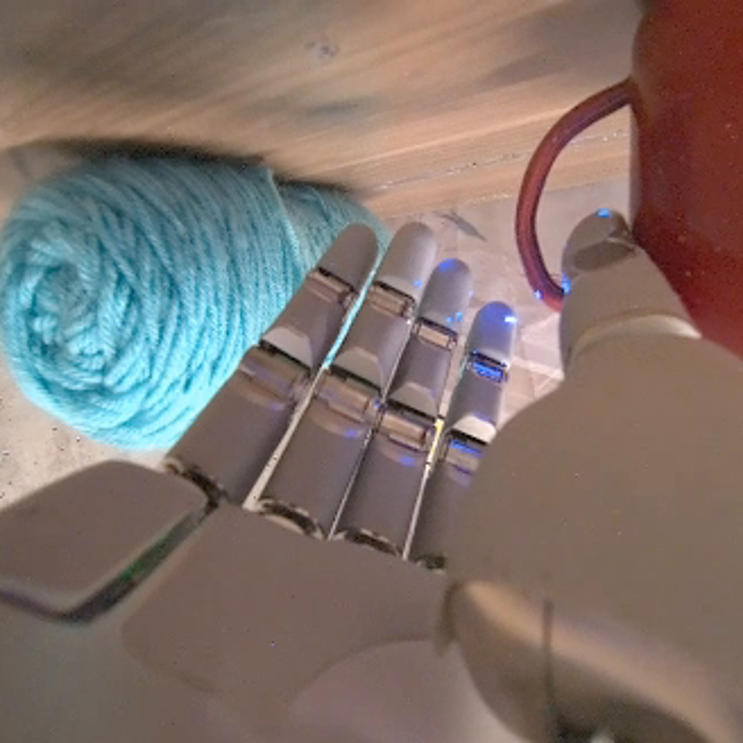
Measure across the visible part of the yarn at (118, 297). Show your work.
Real size: about 11.9 cm
Edge pixels: (24, 390), (256, 163)
Apparent size = sqrt((256 - 24)^2 + (390 - 163)^2) = 325 px
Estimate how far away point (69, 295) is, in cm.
15.5
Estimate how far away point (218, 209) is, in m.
0.179
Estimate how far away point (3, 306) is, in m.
0.159
